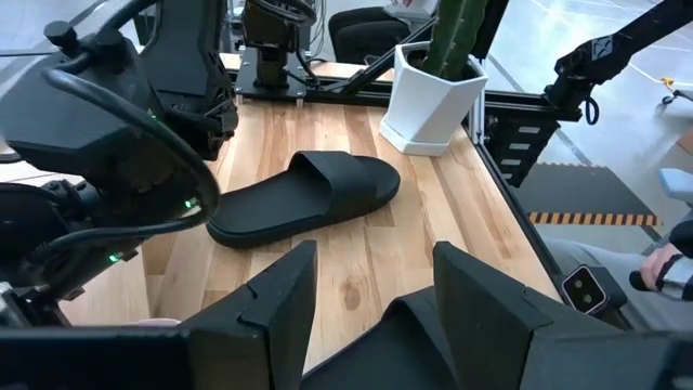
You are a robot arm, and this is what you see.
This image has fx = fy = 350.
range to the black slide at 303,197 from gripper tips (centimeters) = 33.6
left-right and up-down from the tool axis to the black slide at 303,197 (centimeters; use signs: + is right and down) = [-6.8, 9.4]
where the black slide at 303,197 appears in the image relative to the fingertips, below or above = above
